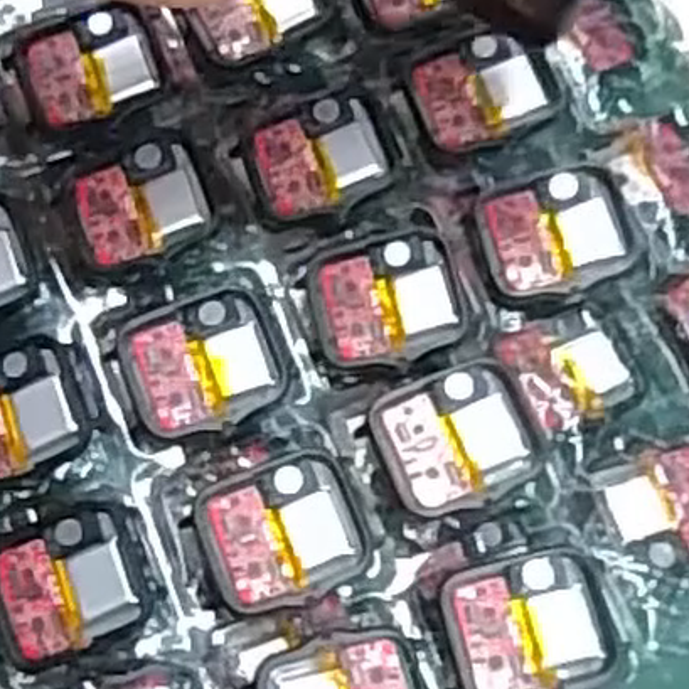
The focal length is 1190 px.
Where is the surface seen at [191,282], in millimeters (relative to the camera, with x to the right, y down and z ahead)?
(-45, -18, 344)

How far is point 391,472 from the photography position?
1.092 feet

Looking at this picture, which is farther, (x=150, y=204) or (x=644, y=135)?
(x=644, y=135)

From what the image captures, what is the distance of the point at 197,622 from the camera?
319mm

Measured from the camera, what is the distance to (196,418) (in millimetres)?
329

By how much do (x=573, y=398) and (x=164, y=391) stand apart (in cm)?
12.0

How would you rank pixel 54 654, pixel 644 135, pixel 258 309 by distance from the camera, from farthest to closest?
pixel 644 135 → pixel 258 309 → pixel 54 654

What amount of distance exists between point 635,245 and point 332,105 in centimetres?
9.8

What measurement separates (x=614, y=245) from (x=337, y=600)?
0.133m

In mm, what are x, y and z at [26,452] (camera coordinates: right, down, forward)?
(-88, 30, 319)

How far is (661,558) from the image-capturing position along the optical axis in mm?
347

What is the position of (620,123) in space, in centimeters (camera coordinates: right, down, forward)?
(8.5, -6.9, 38.4)

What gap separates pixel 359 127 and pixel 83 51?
0.285ft

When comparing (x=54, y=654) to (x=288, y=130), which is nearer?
(x=54, y=654)

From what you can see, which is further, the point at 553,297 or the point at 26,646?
the point at 553,297

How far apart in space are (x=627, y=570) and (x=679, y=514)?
2.4 cm

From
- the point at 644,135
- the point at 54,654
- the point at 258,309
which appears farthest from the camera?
the point at 644,135

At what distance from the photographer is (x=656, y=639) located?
1.104 feet

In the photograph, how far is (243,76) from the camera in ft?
1.202

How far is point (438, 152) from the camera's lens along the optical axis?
1.203 feet

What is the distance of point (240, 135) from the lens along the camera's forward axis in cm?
36.3

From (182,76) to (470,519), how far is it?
15.8 cm

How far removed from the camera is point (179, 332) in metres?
0.332
